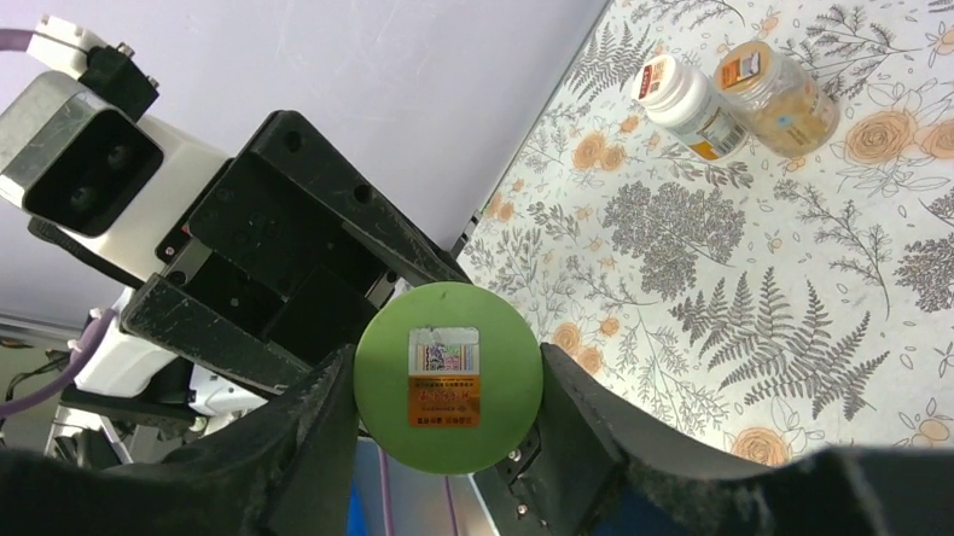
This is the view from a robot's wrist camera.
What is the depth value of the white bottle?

401 mm.

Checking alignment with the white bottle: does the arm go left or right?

Right.

